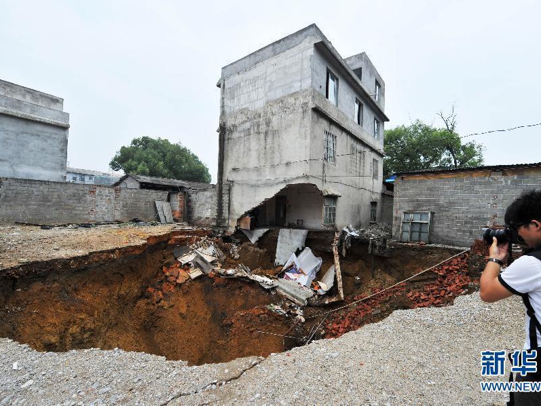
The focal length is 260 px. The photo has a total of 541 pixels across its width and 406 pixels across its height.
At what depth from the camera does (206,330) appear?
6530mm

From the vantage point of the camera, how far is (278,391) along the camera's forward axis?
277 cm

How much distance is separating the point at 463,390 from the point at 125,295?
274 inches

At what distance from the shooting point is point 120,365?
3.37 meters

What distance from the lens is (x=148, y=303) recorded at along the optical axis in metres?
6.90

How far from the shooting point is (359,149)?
40.4 ft

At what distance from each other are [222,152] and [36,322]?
845cm

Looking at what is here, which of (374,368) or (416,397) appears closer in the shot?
(416,397)

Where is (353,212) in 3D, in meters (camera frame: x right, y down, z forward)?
(3.98, 0.47, 12.04)

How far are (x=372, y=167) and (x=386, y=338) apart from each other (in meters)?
11.3

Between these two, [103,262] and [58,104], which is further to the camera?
[58,104]

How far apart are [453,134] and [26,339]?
24.1m

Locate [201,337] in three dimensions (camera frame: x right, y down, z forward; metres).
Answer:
(-1.68, 3.29, 6.33)

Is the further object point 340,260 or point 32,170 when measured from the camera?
point 32,170

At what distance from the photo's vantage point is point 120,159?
26.5m

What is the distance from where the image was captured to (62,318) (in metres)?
5.04

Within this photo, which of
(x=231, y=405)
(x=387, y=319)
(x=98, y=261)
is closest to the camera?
(x=231, y=405)

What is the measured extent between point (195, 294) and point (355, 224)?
810 cm

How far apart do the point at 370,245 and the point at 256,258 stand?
412cm

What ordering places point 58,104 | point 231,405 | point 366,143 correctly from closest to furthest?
point 231,405, point 366,143, point 58,104

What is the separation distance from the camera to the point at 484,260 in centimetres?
584

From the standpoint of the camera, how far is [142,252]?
7451 millimetres

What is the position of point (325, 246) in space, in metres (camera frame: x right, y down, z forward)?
(2.07, 1.61, 9.45)
